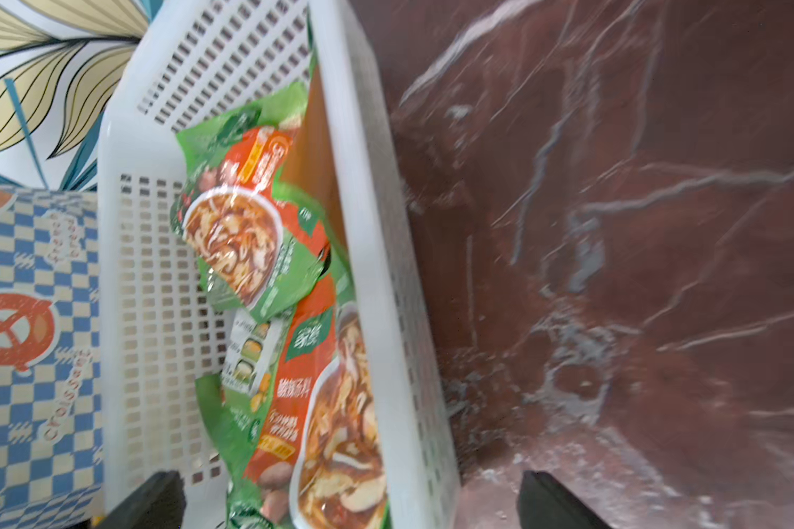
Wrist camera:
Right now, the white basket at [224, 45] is 275 mm from the gripper tips.
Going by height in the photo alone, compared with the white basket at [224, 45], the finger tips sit lower.
